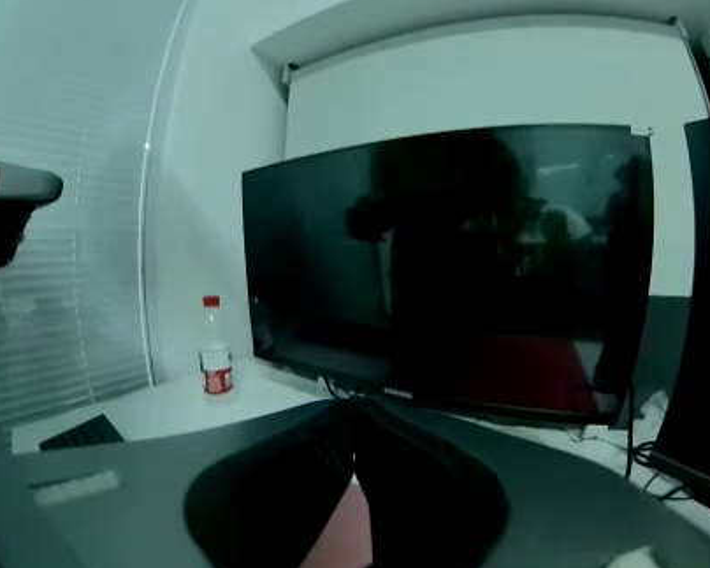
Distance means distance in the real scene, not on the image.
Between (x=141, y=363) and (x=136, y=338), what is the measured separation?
64 mm

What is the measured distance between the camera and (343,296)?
39.2 cm

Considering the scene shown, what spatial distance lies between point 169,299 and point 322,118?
682 millimetres

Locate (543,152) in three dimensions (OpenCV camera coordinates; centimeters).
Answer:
(20.8, -14.3, 23.6)

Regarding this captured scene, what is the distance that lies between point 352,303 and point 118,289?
1.784ft

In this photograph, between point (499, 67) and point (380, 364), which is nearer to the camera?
point (380, 364)

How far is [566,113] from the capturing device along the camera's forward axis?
0.451 m

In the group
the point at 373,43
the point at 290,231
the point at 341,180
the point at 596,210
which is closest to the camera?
the point at 596,210

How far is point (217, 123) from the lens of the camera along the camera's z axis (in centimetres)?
64.4

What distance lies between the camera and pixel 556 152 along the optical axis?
23.0cm

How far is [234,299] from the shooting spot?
768 millimetres

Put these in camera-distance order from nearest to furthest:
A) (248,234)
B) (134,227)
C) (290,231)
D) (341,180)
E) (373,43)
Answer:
(341,180) → (290,231) → (248,234) → (134,227) → (373,43)

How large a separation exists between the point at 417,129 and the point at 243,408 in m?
0.772

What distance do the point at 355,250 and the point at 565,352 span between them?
297mm

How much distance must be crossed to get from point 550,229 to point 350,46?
860 millimetres

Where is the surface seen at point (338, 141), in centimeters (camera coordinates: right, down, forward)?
(-5.0, -42.1, 72.6)

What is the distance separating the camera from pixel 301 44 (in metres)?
0.681

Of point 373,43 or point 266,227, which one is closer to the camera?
point 266,227

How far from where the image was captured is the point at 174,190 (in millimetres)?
572

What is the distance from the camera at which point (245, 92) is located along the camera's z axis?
27.75 inches

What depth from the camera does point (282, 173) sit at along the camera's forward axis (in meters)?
0.410

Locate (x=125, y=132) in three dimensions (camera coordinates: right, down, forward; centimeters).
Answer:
(-53.5, -34.6, 45.1)

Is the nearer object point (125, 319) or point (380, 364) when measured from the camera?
point (380, 364)
